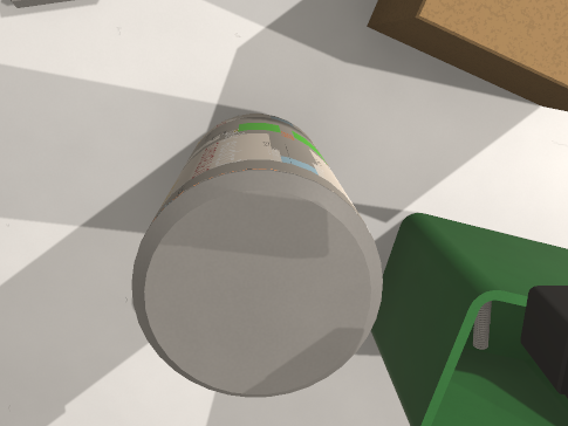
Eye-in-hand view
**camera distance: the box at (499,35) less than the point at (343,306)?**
No

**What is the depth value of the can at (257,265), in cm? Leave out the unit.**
12.8

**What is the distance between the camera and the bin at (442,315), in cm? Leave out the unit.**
19.4

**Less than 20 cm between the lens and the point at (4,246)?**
No

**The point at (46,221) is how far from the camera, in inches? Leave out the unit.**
9.7

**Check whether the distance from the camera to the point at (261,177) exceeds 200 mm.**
No

